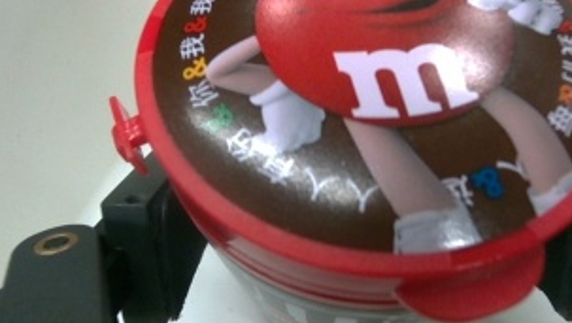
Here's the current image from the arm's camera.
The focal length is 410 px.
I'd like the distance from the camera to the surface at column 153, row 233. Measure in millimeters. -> 71
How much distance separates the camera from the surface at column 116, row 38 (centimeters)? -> 12.2
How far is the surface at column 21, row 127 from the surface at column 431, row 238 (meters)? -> 0.106
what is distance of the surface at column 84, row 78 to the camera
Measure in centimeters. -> 11.9
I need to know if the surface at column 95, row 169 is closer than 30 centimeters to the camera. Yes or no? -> yes
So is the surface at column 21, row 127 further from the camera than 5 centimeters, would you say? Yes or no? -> yes
